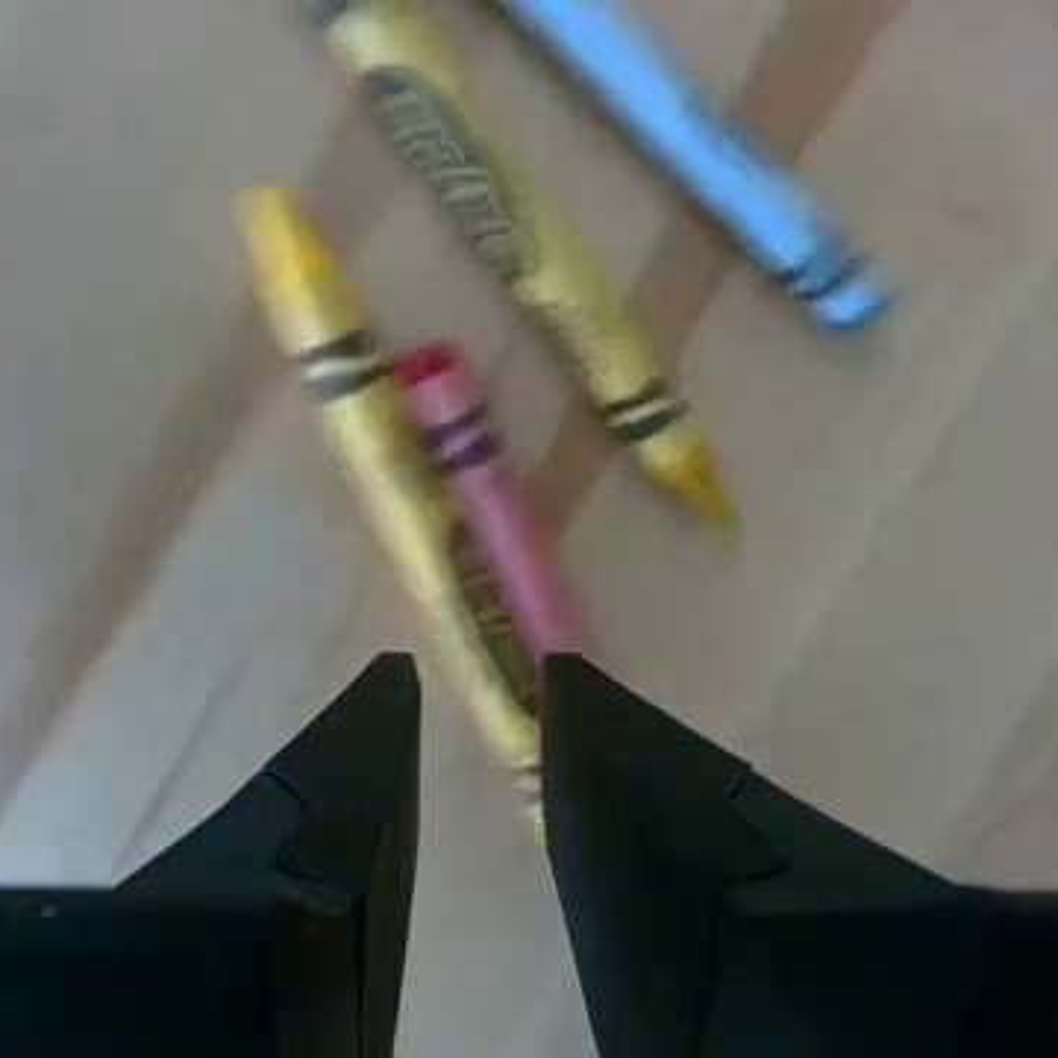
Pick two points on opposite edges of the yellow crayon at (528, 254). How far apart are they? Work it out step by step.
Actual span ≈ 1.0 cm
Edge pixels: (498, 276), (568, 227)
Span in pixels = sqrt((568 - 498)^2 + (276 - 227)^2) = 85 px
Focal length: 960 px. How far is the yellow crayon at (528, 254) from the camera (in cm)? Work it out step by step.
Depth = focal length * actual span / span in pixels = 960 * 1.0 / 85 = 11.3 cm
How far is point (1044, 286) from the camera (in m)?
0.141
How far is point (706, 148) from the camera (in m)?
0.116
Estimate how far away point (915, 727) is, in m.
0.151
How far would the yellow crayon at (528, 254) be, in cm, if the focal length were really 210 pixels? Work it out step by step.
Depth = focal length * actual span / span in pixels = 210 * 1.0 / 85 = 2.5 cm
